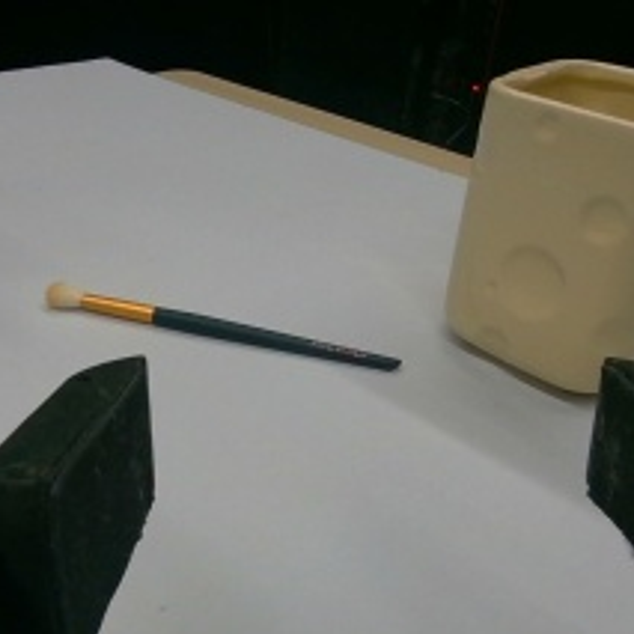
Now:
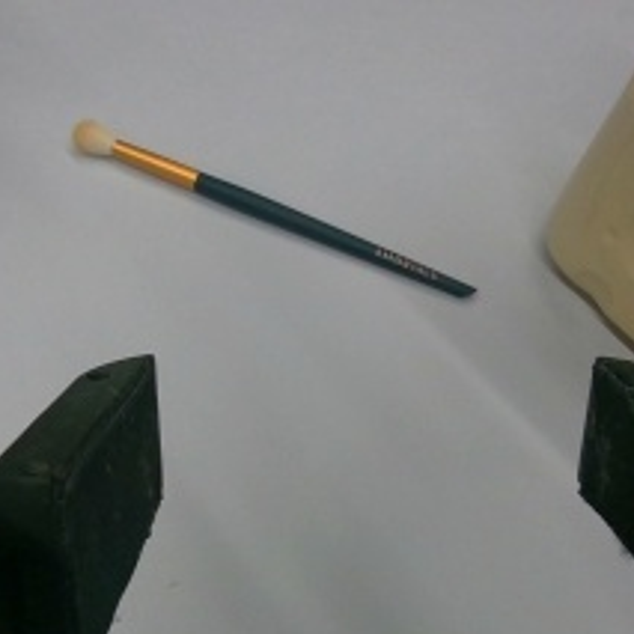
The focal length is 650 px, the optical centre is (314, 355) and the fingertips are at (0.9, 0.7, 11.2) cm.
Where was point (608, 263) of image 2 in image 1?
[496, 312]
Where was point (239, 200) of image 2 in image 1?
[191, 323]
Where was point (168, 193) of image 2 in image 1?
[130, 328]
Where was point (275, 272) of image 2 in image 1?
[229, 369]
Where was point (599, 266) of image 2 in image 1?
[490, 318]
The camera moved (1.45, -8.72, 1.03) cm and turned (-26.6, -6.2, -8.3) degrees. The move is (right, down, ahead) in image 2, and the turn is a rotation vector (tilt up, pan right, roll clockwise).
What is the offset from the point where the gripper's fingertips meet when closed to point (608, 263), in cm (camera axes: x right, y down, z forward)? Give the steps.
In image 1: (496, 312)
Lens distortion: small
With the camera's turn undone = (496, 312) rotated by (26.6, 6.2, 8.3) degrees = (639, 6)
Shift in y = 6 - 263 = -257 px
Pixels from centre = 6 - 355 = -349 px
Depth = (focal length * move down - pixels from centre * move ahead) / shift = (650 * (-8.72) - (-349) * 1.03) / (-257) = (-5668 - (-359.47)) / (-257) = -5308.53 / (-257) = 20.7 cm
Right of the camera = (x - centre x) * depth / focal length = (608 - 314) * 20.7 / 650 = 9.4 cm
Down from the camera = (y - centre y) * depth / focal length = (263 - 355) * 20.7 / 650 = -2.9 cm
Offset = (right, down, depth) - fingertips = (9.4, -2.9, 20.7) - (0.9, 0.7, 11.2) = (8.5, -3.6, 9.5) cm
Is that point where the fingertips would close? no
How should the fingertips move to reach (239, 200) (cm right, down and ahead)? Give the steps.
In image 1: (191, 323)
Lens distortion: small
With the camera's turn undone = (191, 323) rotated by (26.6, 6.2, 8.3) degrees = (282, -23)
Shift in y = -23 - 200 = -223 px
Pixels from centre = -23 - 355 = -378 px
Depth = (focal length * move down - pixels from centre * move ahead) / shift = (650 * (-8.72) - (-378) * 1.03) / (-223) = (-5668 - (-389.34)) / (-223) = -5278.66 / (-223) = 23.7 cm
Right of the camera = (x - centre x) * depth / focal length = (239 - 314) * 23.7 / 650 = -2.7 cm
Down from the camera = (y - centre y) * depth / focal length = (200 - 355) * 23.7 / 650 = -5.7 cm
Offset = (right, down, depth) - fingertips = (-2.7, -5.7, 23.7) - (0.9, 0.7, 11.2) = (-3.6, -6.4, 12.5) cm
Is that point where the fingertips would close? no
